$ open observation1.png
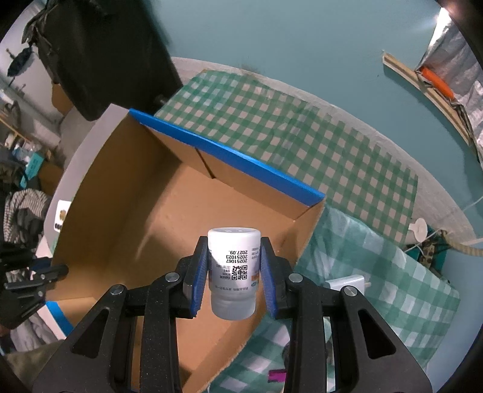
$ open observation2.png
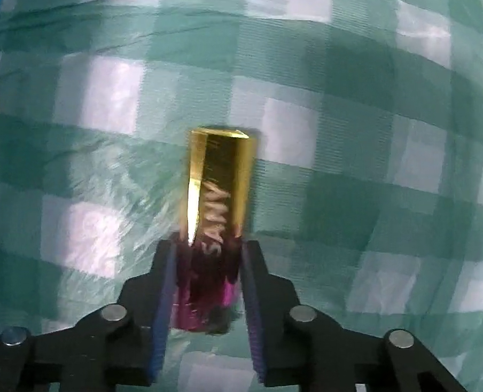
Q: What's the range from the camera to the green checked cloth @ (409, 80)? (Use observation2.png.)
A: 126 mm
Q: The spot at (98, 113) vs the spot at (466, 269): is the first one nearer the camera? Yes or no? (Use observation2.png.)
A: yes
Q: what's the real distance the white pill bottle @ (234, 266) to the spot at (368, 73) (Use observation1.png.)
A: 643 mm
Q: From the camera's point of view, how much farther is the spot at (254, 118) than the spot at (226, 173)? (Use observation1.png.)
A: 484 mm
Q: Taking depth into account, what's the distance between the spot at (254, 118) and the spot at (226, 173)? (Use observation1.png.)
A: 565 mm
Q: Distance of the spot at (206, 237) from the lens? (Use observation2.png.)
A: 114 mm
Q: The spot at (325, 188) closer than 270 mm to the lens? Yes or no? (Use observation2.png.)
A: yes
